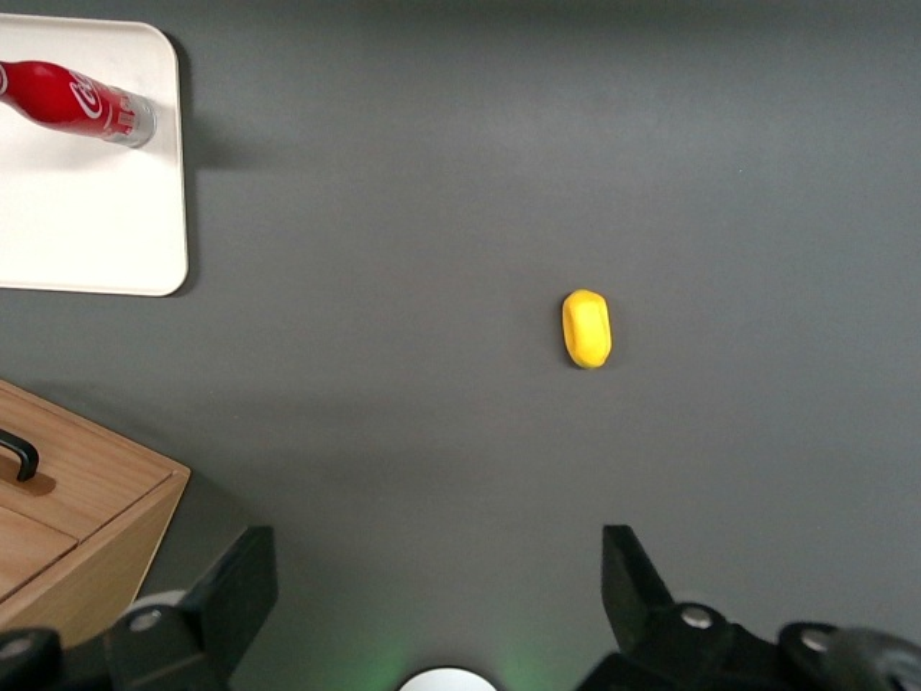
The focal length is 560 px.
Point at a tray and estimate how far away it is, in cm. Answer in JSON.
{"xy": [87, 218], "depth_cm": 57.5}
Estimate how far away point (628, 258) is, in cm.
58.2
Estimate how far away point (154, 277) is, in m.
0.586
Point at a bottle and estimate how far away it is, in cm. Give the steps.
Pixel: (72, 102)
Edges: (65, 132), (84, 76)
Apparent span = √((84 − 65)² + (132 − 76)²) = 59 px
Actual span ≈ 4.9 cm
Depth = focal length × actual span / apparent span = 560 × 4.9 / 59 = 46.5 cm
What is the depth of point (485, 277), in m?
0.587
